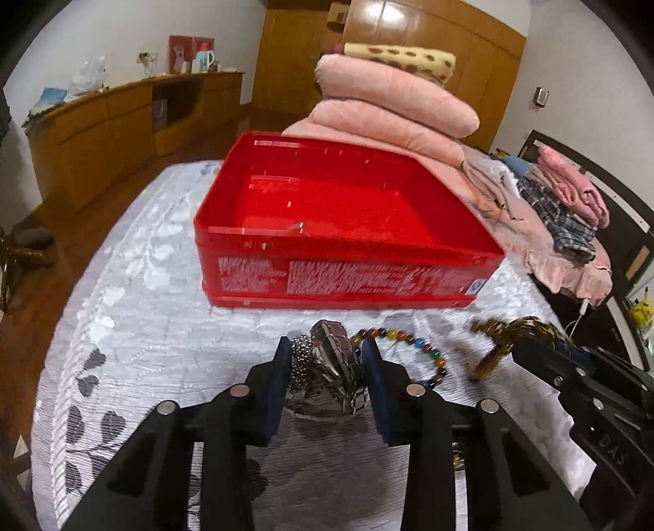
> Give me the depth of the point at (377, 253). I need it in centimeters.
15.2
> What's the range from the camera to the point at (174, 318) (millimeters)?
154
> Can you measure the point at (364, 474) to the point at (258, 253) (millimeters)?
142
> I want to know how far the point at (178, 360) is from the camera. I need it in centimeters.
13.4
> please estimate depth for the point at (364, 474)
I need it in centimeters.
10.9
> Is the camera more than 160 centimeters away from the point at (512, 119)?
Yes.
